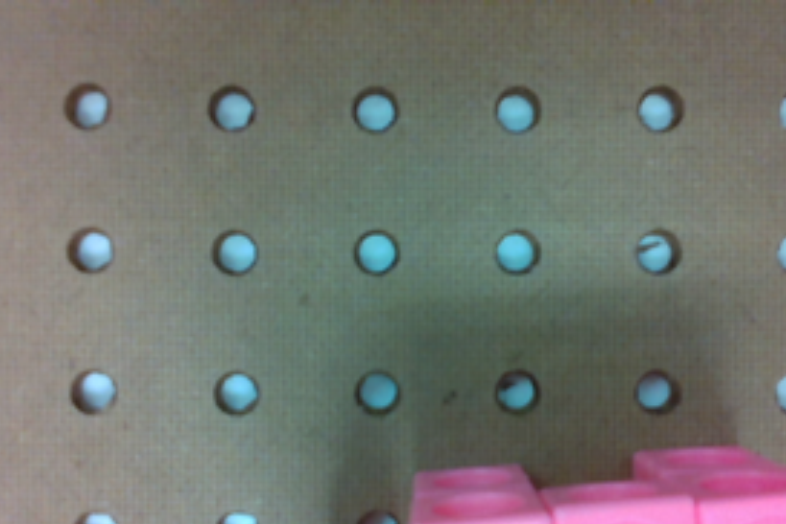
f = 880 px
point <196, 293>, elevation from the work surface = 0 mm.
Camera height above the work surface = 158 mm.
